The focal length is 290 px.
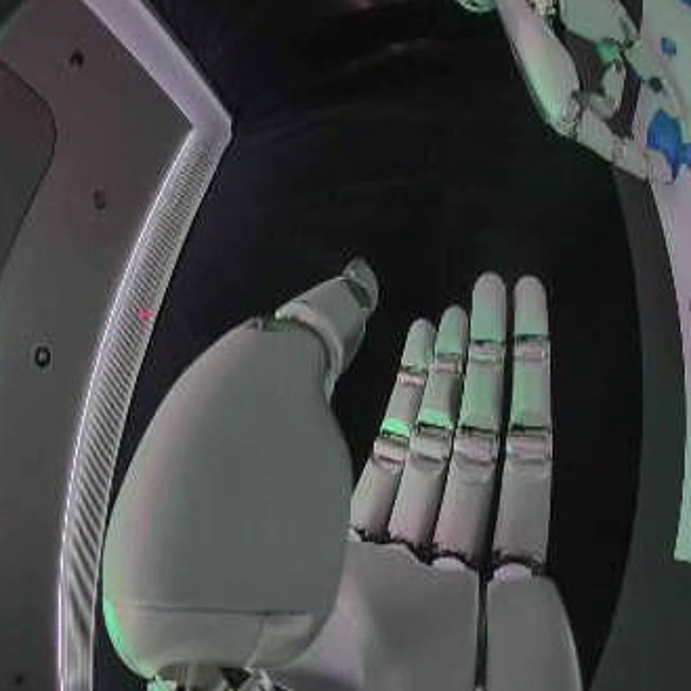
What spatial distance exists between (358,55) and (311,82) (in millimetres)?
306

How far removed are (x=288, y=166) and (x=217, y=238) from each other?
420 mm

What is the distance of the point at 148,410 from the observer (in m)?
1.055

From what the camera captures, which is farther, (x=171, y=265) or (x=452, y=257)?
(x=171, y=265)

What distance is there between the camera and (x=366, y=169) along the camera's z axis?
0.947 m

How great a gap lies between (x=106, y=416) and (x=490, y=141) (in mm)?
1831

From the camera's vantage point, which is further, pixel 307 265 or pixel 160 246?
pixel 160 246

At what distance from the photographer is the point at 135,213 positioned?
1184 millimetres

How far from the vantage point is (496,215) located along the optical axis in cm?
69.7

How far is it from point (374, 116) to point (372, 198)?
1.283 ft

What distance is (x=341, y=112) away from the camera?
1132 millimetres

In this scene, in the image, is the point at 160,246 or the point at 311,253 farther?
the point at 160,246

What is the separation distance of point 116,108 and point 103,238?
1.910 ft

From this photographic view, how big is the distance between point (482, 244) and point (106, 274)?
1.580 metres

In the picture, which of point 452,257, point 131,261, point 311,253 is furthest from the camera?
point 131,261

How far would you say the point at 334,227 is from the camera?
3.005 ft

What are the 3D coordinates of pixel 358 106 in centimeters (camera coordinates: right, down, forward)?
(6.5, -84.6, 109.8)

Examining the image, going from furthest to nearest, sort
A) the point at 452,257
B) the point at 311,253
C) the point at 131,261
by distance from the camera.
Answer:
1. the point at 131,261
2. the point at 311,253
3. the point at 452,257

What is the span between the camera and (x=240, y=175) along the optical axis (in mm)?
1316

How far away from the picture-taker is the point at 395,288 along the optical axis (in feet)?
2.479

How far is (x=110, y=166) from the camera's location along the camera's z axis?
1030 millimetres

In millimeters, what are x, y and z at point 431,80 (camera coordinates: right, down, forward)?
(358, -865, 954)

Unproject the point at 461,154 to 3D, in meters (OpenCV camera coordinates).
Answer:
(0.373, -0.495, 0.805)
